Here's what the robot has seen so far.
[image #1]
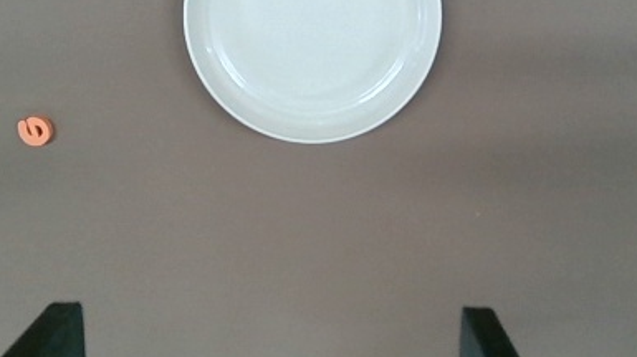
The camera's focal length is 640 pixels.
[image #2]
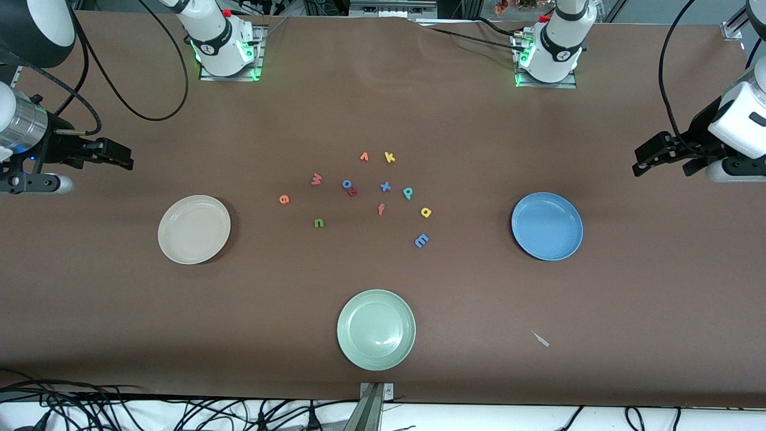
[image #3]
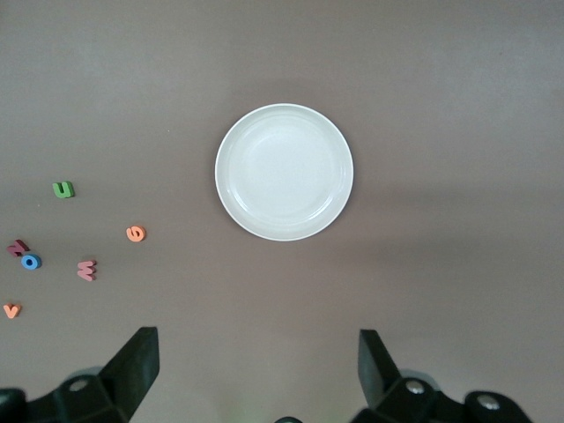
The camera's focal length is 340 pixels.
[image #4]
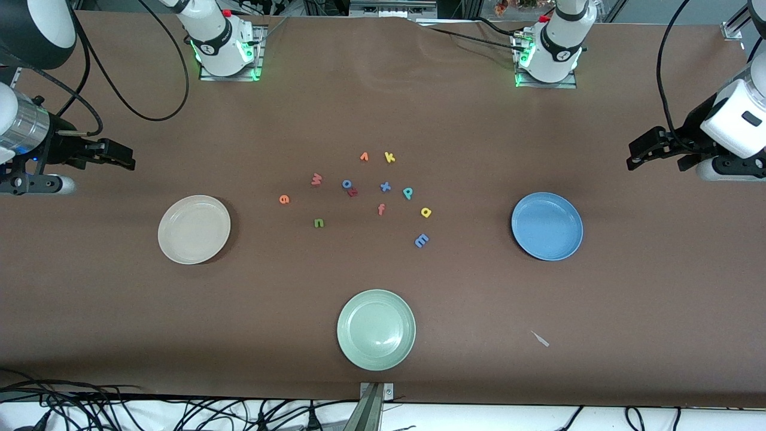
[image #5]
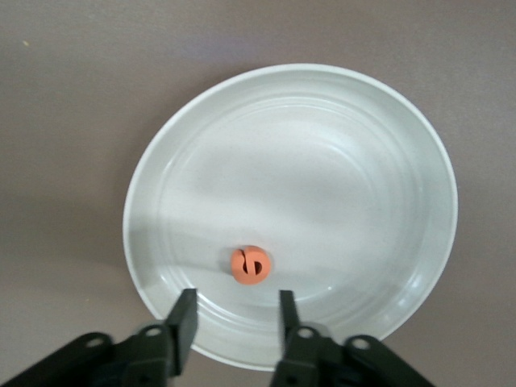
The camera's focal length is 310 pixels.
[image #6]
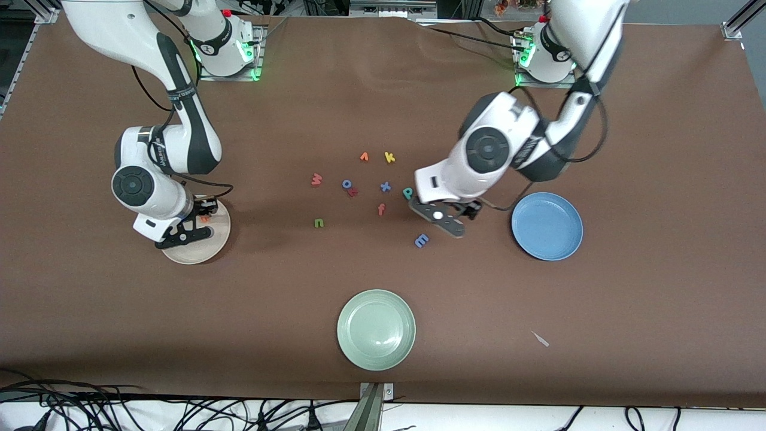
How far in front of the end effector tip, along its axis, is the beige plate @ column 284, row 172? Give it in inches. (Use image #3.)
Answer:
14.0 inches ahead.
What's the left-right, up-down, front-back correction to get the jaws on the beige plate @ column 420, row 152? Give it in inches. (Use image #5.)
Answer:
It's 4.1 inches right, 3.2 inches up and 1.0 inches forward.
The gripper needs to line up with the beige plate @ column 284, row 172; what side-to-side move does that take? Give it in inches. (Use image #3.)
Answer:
Close to 0.6 inches right.
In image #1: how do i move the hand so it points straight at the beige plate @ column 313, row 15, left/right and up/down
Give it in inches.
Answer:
Translate 0.3 inches right and 3.0 inches up.
